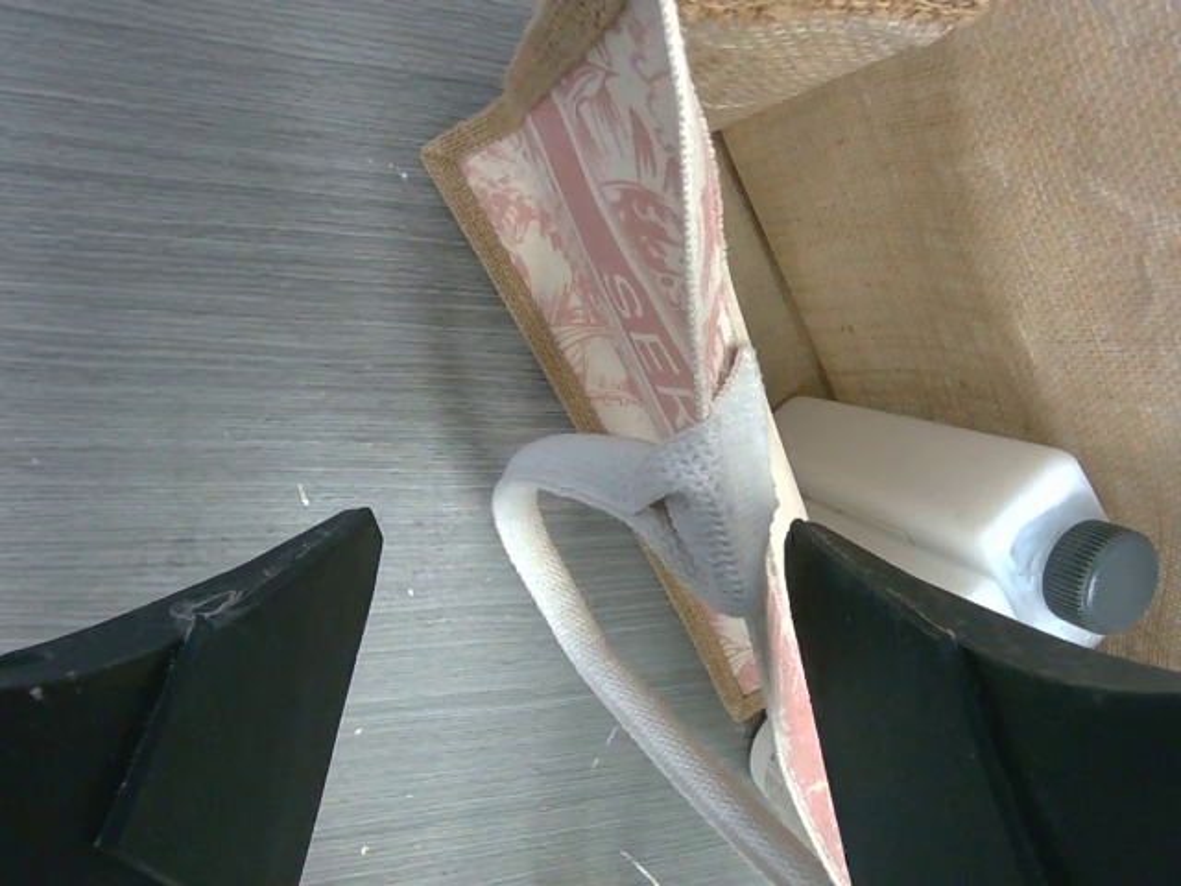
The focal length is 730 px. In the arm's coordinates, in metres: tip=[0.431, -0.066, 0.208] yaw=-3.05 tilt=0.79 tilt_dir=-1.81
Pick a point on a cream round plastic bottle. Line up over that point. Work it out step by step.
Cream round plastic bottle: at (973, 512)
Where the gripper would land: (453, 422)
Error right in the picture ≈ 0.154 m
Error up in the picture ≈ -0.018 m
Picture right, in the arm's axes = (cos(yaw), sin(yaw)) = (cos(-3.05), sin(-3.05)) = (-0.996, -0.091)
Picture up, in the arm's axes = (-sin(yaw), cos(yaw)) = (0.091, -0.996)
Move = error right × picture right + error up × picture up = 0.154 × (-0.996, -0.091) + (-0.018) × (0.091, -0.996) = (-0.155, 0.004) m
Goal = tip + move = (0.431, -0.066) + (-0.155, 0.004) = (0.276, -0.062) m
Distance to move = √((-0.155)² + 0.004²) = 0.155 m
Lined up before the move (within 0.02 m)? 0.155 ≥ 0.02, so no
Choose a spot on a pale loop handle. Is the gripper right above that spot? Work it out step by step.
Pale loop handle: at (703, 517)
Where the gripper would land: (453, 422)
Error right in the picture ≈ 0.011 m
Error up in the picture ≈ 0.010 m, after correcting for the viewing angle (in raw pixels, the point is below the landing spot)
Picture right, in the arm's axes = (cos(yaw), sin(yaw)) = (cos(-3.05), sin(-3.05)) = (-0.996, -0.091)
Picture up, in the arm's axes = (-sin(yaw), cos(yaw)) = (0.091, -0.996)
Move = error right × picture right + error up × picture up = 0.011 × (-0.996, -0.091) + 0.010 × (0.091, -0.996) = (-0.010, -0.011) m
Goal = tip + move = (0.431, -0.066) + (-0.010, -0.011) = (0.421, -0.077) m
Distance to move = √((-0.010)² + (-0.011)²) = 0.015 m
Lined up (within 0.02 m)? 0.015 < 0.02, so yes
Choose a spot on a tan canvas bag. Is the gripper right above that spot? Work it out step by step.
Tan canvas bag: at (945, 176)
Where the gripper would land: (453, 422)
Error right in the picture ≈ 0.135 m
Error up in the picture ≈ 0.090 m
Picture right, in the arm's axes = (cos(yaw), sin(yaw)) = (cos(-3.05), sin(-3.05)) = (-0.996, -0.091)
Picture up, in the arm's axes = (-sin(yaw), cos(yaw)) = (0.091, -0.996)
Move = error right × picture right + error up × picture up = 0.135 × (-0.996, -0.091) + 0.090 × (0.091, -0.996) = (-0.126, -0.102) m
Goal = tip + move = (0.431, -0.066) + (-0.126, -0.102) = (0.305, -0.168) m
Distance to move = √((-0.126)² + (-0.102)²) = 0.162 m
Lined up (within 0.02 m)? 0.162 ≥ 0.02, so no
